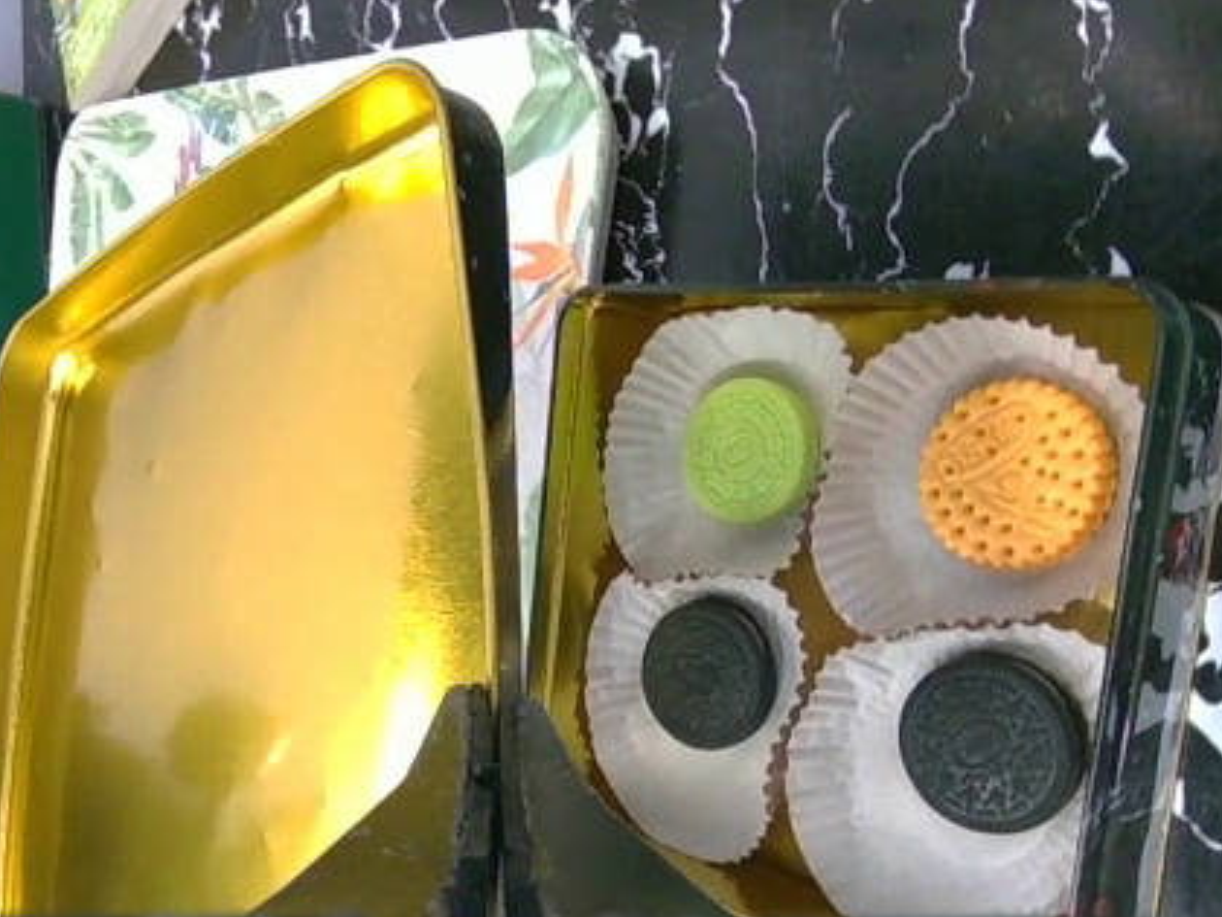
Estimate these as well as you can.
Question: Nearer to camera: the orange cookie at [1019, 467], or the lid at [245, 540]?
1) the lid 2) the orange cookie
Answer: 1) the lid

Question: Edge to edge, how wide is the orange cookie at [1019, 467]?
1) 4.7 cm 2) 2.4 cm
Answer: 1) 4.7 cm

